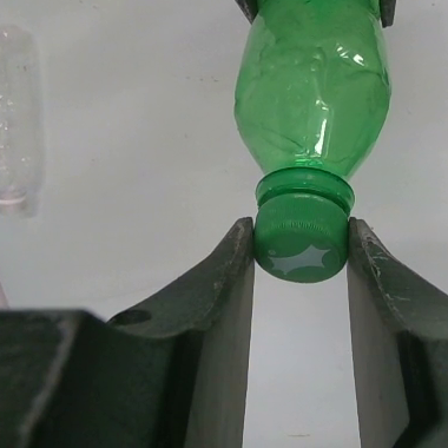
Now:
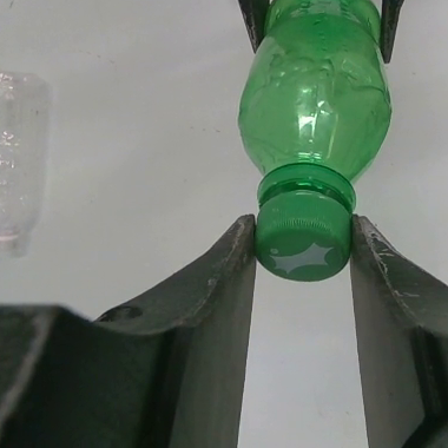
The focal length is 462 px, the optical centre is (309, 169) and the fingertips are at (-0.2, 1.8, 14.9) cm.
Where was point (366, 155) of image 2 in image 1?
[364, 144]
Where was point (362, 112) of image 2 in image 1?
[357, 101]
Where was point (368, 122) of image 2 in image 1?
[364, 110]
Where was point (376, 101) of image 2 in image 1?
[372, 87]
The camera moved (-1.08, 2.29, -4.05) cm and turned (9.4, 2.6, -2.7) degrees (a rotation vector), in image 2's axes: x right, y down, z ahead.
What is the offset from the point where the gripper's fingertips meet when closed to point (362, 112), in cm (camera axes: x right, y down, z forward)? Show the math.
Same point in image 1: (357, 101)
Lens distortion: small
Without the rotation = (357, 101) rotated by (-9.4, -2.6, 2.7) degrees = (337, 179)
Parallax in y = 179 - 112 = 67 px
Pixels from centre = 179 - 169 = 10 px
Depth = (focal length · move down - pixels from centre · move ahead) / parallax = (462 · 2.29 - 10 · (-4.05)) / 67 = (1057.98 - (-40.5)) / 67 = 1098.48 / 67 = 16.4 cm
Right of the camera = (x - centre x) · depth / focal length = (362 - 309) · 16.4 / 462 = 1.9 cm
Down from the camera = (y - centre y) · depth / focal length = (112 - 169) · 16.4 / 462 = -2.0 cm
Offset = (right, down, depth) - fingertips = (1.9, -2.0, 16.4) - (-0.2, 1.8, 14.9) = (2.1, -3.8, 1.5) cm
Between the fingers? no
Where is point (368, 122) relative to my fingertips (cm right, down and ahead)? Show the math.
Same point in image 1: (364, 110)
Lens distortion: small
Without the rotation = (364, 110) rotated by (-9.4, -2.6, 2.7) degrees = (343, 188)
Parallax in y = 188 - 122 = 66 px
Pixels from centre = 188 - 169 = 19 px
Depth = (focal length · move down - pixels from centre · move ahead) / parallax = (462 · 2.29 - 19 · (-4.05)) / 66 = (1057.98 - (-76.95)) / 66 = 1134.93 / 66 = 17.2 cm
Right of the camera = (x - centre x) · depth / focal length = (368 - 309) · 17.2 / 462 = 2.2 cm
Down from the camera = (y - centre y) · depth / focal length = (122 - 169) · 17.2 / 462 = -1.7 cm
Offset = (right, down, depth) - fingertips = (2.2, -1.7, 17.2) - (-0.2, 1.8, 14.9) = (2.4, -3.5, 2.3) cm
Between the fingers? no
